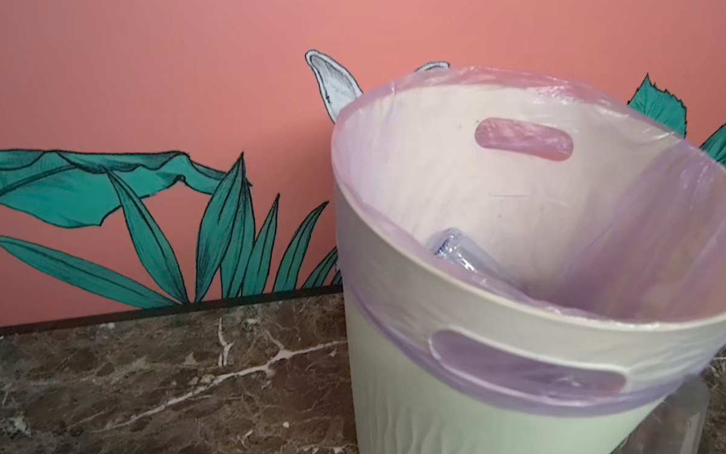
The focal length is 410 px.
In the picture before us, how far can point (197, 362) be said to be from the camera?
48.7 centimetres

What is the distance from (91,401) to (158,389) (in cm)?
6.2

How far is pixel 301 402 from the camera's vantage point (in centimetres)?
44.9

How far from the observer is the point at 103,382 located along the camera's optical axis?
1.533 ft

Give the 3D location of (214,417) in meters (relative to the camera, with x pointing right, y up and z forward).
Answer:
(-0.151, -0.186, 0.436)

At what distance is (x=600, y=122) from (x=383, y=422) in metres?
0.28

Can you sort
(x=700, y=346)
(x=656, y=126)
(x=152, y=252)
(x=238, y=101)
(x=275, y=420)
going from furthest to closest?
1. (x=152, y=252)
2. (x=238, y=101)
3. (x=275, y=420)
4. (x=656, y=126)
5. (x=700, y=346)

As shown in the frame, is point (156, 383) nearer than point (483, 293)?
No

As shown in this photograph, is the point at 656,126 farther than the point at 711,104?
No

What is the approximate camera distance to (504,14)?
1.514ft

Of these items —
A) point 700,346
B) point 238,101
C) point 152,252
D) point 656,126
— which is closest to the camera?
point 700,346

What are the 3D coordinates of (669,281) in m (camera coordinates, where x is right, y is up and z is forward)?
(0.224, -0.037, 0.274)

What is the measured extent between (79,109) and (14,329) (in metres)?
0.28

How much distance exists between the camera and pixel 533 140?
1.194 feet

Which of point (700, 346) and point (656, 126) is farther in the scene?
point (656, 126)

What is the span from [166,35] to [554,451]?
0.45 meters

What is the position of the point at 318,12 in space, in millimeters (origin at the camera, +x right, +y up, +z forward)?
(-41, 198, 430)

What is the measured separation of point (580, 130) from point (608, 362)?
0.24 metres

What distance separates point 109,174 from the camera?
0.47m

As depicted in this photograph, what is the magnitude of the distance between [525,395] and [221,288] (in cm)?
48.1

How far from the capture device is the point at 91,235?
507mm

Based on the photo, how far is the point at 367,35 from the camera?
0.45 m

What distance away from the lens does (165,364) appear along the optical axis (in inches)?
19.10
